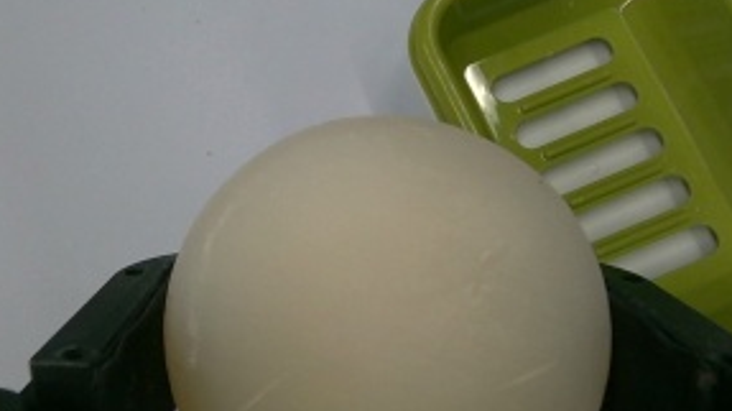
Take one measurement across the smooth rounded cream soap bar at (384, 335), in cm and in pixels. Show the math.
Actual size ≈ 6.4 cm
Endpoints: (167, 335), (608, 335)
Apparent size = 608 − 167 = 441 px
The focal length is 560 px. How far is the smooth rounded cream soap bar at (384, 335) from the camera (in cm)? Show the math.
Depth = focal length × actual size ÷ apparent size = 560 × 6.4 ÷ 441 = 8.1 cm
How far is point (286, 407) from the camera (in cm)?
7.7
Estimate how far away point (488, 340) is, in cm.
7.5
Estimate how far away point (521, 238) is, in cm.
7.6
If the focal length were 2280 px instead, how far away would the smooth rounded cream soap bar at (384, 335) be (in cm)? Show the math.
Depth = focal length × actual size ÷ apparent size = 2280 × 6.4 ÷ 441 = 33.1 cm
